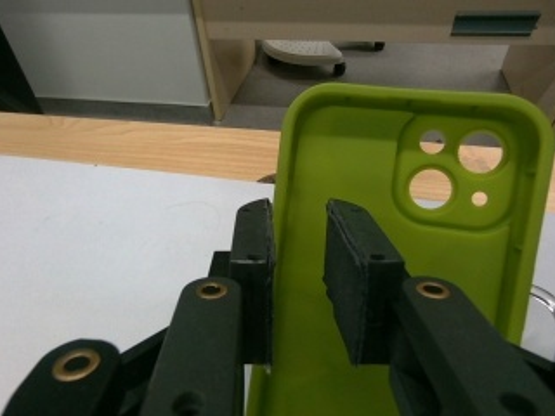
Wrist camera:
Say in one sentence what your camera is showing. My black gripper fingers are in front of a green phone case with camera cutouts, with a white surface and some office furniture around it.
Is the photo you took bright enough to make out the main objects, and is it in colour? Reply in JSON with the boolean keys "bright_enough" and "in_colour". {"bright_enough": true, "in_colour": true}
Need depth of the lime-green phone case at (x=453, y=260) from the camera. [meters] 0.118
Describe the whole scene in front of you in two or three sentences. A green phone case with round camera holes fills much of the view, with my two black gripper fingers in front of it. A white surface with a wood-coloured edge lies below and to the left. Beyond it are a grey floor, pale furniture panels and part of something on casters.
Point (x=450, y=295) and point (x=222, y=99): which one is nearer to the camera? point (x=450, y=295)
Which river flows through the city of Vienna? The Danube
